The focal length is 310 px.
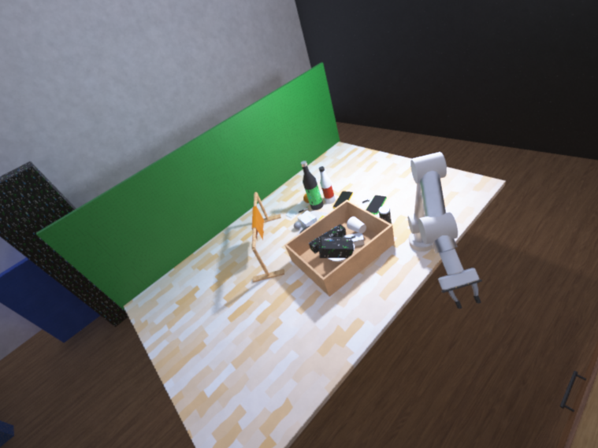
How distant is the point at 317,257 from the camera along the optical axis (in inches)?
59.68

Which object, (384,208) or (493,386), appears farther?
(493,386)

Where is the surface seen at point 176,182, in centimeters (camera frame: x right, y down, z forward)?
(-62.7, -21.6, 160.4)

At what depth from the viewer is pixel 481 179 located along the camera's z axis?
5.230 feet

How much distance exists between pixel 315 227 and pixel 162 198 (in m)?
0.790

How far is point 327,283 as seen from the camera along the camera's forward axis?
128.9cm

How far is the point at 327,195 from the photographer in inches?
69.07

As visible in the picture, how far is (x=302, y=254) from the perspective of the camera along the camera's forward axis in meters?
1.561

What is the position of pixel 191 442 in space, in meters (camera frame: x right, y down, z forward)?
(-0.669, 1.357, 1.963)

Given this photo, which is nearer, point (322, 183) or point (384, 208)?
point (384, 208)

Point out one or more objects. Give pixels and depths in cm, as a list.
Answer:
- box (333, 232): 147.1 cm
- bottle (311, 188): 168.6 cm
- phone (376, 204): 167.1 cm

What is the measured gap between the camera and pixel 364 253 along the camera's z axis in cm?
134.5

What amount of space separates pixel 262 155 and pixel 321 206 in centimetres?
48.4

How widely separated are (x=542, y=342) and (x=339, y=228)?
142.9 cm

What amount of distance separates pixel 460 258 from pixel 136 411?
2.593 meters

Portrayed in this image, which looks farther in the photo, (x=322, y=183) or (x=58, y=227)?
(x=322, y=183)

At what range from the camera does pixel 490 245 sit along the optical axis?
2383 mm

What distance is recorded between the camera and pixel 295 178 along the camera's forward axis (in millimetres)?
2098
